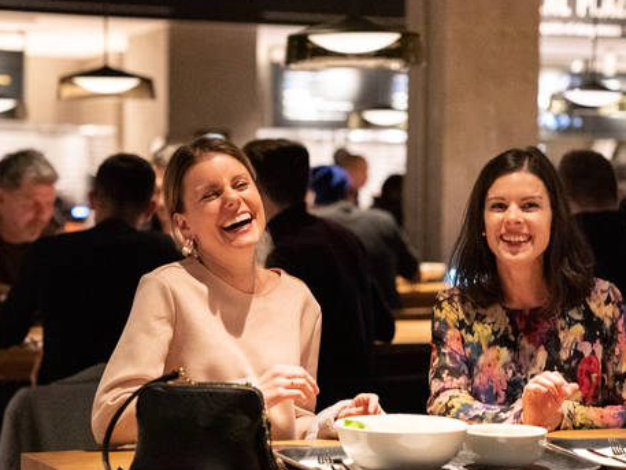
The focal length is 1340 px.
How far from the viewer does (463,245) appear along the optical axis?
354 cm

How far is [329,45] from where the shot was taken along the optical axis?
6.04 meters

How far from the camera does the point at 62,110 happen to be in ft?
58.4

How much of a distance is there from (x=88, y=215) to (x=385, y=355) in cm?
358

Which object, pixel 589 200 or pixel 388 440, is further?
pixel 589 200

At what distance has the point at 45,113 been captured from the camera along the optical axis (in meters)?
17.6

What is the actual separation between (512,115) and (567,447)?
232 inches

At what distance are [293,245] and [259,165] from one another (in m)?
0.37

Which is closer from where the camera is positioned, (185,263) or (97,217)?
(185,263)

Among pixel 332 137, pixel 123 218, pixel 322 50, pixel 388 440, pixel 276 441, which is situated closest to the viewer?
pixel 388 440

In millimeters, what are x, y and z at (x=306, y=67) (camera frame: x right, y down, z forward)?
(-32, -796, 6378)

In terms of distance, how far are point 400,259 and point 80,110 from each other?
34.4 ft

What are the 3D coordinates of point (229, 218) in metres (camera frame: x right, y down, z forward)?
(-0.18, -0.04, 2.97)

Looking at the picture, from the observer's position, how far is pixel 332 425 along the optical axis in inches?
113

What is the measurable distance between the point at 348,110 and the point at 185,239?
493 inches

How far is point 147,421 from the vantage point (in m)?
2.30

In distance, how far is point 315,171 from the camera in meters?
8.74

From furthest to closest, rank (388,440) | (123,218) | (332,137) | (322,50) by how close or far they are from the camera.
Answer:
(332,137)
(322,50)
(123,218)
(388,440)

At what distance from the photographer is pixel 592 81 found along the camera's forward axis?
1056cm

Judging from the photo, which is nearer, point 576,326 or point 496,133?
point 576,326

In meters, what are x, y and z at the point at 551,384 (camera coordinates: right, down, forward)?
(0.52, 0.32, 2.87)

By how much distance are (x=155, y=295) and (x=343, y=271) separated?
2103mm

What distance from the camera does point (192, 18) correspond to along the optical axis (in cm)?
1114
